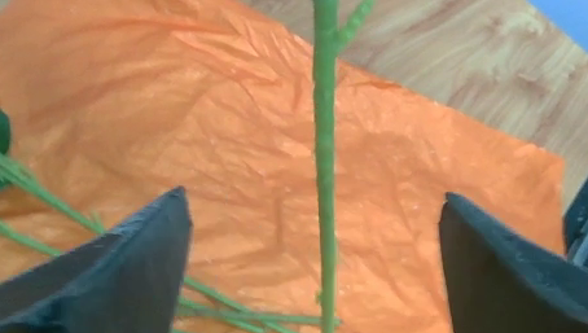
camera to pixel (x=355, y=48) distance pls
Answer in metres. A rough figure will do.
It's about 0.59 metres away.
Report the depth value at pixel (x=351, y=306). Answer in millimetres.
That's 431 millimetres.
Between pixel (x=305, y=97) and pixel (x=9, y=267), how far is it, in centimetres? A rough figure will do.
I'd say 27 centimetres.
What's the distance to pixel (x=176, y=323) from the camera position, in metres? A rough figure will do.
It's 0.38 metres away.
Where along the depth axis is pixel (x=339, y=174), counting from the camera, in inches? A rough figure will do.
About 19 inches.
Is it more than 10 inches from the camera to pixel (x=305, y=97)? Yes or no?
Yes.
